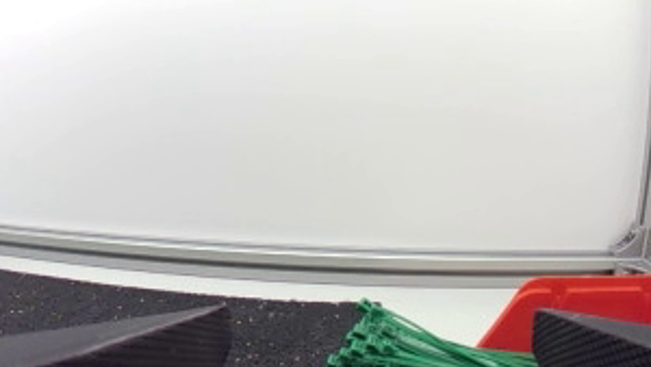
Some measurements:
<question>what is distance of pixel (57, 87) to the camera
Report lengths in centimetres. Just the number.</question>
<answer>65.2</answer>
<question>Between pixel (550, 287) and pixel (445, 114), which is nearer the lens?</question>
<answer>pixel (550, 287)</answer>
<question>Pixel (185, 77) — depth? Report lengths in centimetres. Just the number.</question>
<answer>62.7</answer>
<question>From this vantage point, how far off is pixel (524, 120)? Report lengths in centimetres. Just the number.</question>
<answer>58.7</answer>
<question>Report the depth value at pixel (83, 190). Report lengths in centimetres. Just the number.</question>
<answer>67.7</answer>
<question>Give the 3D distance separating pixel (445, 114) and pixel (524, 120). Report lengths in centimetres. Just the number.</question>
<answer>10.2</answer>
